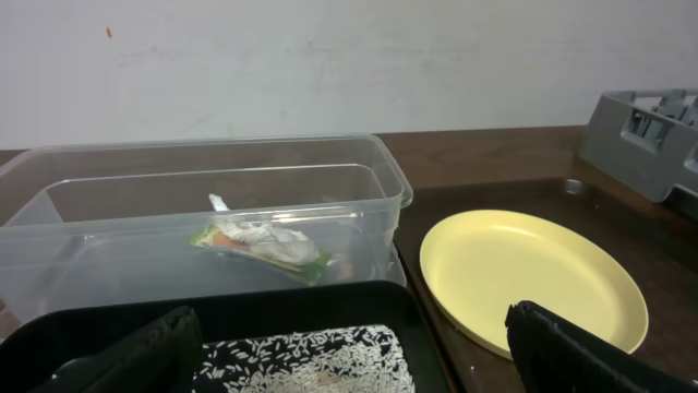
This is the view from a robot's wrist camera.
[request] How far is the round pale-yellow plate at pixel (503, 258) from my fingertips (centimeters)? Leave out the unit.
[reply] 29.9
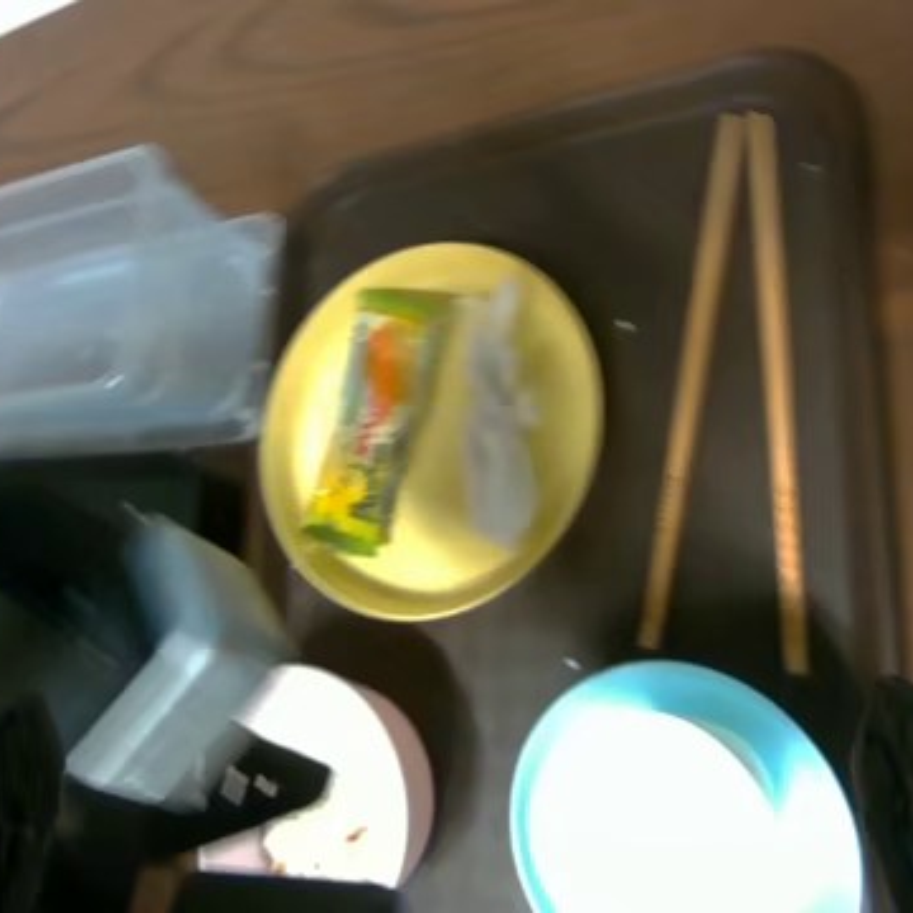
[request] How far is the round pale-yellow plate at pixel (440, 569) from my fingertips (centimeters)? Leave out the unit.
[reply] 30.3
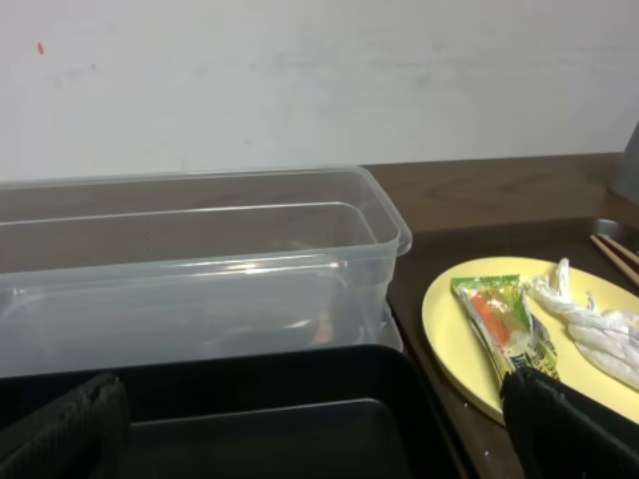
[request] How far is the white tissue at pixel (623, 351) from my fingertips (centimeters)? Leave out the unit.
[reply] 28.8
